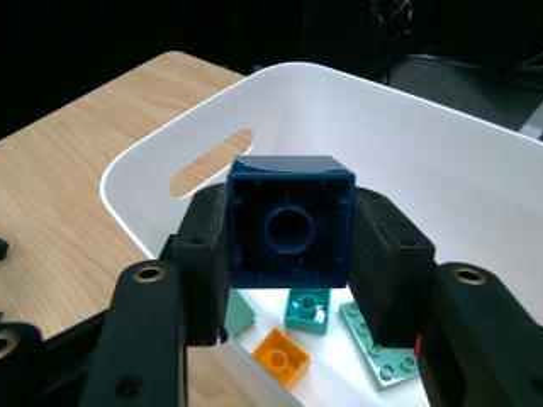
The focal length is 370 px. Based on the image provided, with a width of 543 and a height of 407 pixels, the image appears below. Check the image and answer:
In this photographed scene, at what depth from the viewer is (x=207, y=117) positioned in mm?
254

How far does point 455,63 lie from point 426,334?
1977 mm

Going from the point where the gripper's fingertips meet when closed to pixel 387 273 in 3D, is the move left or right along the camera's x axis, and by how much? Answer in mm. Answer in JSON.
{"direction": "right", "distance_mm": 20}

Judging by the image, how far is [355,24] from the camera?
135.4cm

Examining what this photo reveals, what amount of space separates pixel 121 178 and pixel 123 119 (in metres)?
0.33

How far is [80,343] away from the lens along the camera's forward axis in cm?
6.6

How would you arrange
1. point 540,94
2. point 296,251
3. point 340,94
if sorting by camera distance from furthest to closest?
1. point 540,94
2. point 340,94
3. point 296,251

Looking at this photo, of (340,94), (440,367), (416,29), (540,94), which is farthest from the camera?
(416,29)

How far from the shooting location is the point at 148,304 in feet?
0.21

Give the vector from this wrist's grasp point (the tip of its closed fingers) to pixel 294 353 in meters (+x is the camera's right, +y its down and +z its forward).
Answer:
(0.011, 0.091, 0.131)

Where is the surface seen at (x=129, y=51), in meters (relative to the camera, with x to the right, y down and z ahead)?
(-0.404, -0.433, 1.029)

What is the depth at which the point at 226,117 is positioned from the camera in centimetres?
26.7

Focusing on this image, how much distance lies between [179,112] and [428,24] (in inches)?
62.67

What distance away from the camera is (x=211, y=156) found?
437 millimetres

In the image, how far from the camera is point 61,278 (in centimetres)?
33.7

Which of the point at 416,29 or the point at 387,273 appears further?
the point at 416,29

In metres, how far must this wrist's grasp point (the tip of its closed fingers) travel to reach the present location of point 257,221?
0.01

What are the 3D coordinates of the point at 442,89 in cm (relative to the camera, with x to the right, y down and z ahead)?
(73.7, -49.6, 162.1)

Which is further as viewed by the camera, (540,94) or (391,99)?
(540,94)

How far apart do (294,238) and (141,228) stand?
0.539 ft

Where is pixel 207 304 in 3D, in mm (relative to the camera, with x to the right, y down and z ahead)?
(-14, 22, 79)

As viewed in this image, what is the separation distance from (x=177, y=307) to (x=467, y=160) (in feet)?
0.72

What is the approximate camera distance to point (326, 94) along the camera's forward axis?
10.85 inches

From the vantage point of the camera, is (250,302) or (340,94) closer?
(340,94)

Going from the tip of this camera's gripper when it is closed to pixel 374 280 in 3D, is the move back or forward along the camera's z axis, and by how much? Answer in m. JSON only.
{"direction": "back", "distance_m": 0.028}

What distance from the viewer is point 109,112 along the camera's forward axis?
0.52m

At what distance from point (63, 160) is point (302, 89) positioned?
33.8 centimetres
